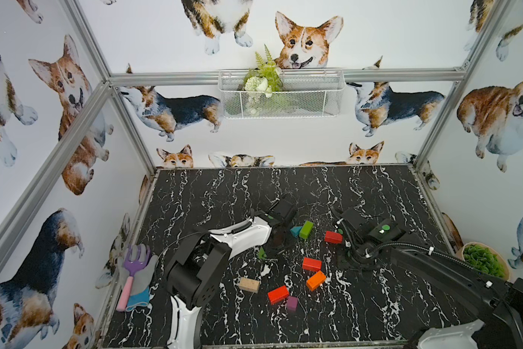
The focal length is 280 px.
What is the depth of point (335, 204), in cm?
111.8
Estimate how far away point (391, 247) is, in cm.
55.3
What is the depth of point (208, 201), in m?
1.128
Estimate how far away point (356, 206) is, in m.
1.112
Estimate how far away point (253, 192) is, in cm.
115.8
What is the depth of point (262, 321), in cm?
83.5
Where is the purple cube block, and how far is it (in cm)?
(293, 302), 86.2 cm
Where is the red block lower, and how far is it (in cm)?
(276, 295), 85.6 cm
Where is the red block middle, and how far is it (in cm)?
(309, 264), 92.3 cm
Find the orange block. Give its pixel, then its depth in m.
(316, 280), 0.888 m
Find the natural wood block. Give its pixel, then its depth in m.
(250, 285), 0.877 m
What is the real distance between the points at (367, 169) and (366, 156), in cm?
6.4
